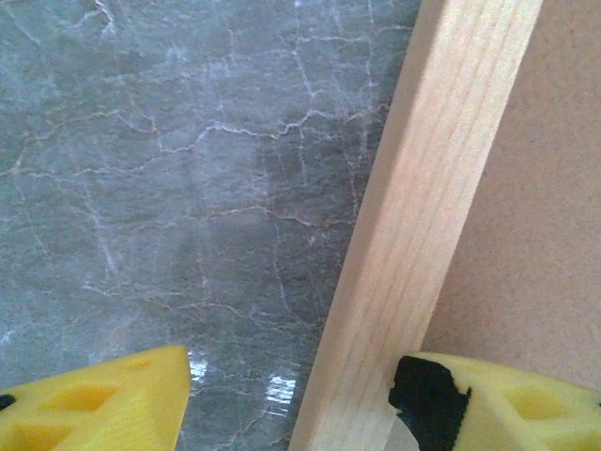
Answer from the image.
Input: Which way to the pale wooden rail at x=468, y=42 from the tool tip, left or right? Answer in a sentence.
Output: For alignment with the pale wooden rail, the direction of travel is right.
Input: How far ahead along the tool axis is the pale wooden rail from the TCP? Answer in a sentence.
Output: The pale wooden rail lies ahead of the gripper tips, along the gripper axis, by 1.8 cm.
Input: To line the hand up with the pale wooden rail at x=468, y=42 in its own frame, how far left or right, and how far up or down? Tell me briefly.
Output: The gripper should go 3.5 cm right and 7.3 cm up.
